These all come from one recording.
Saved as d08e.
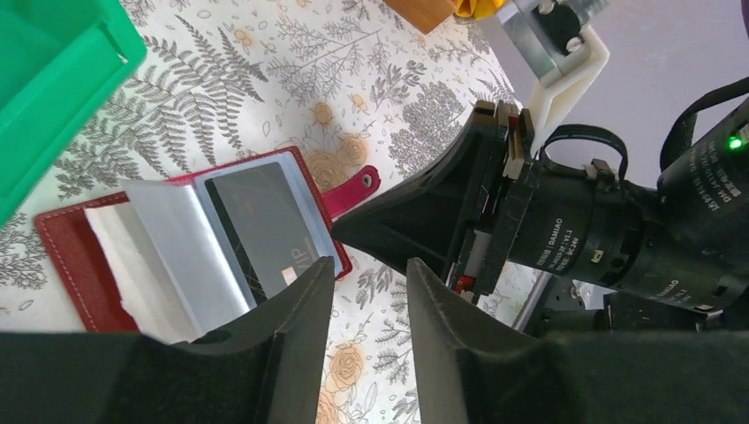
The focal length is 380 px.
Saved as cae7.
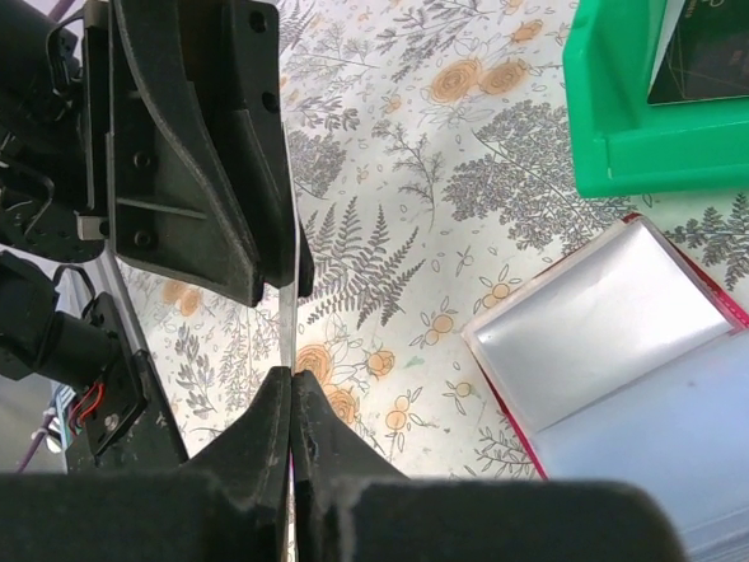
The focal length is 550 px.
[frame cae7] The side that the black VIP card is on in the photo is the right.
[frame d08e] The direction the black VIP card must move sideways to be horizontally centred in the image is right.
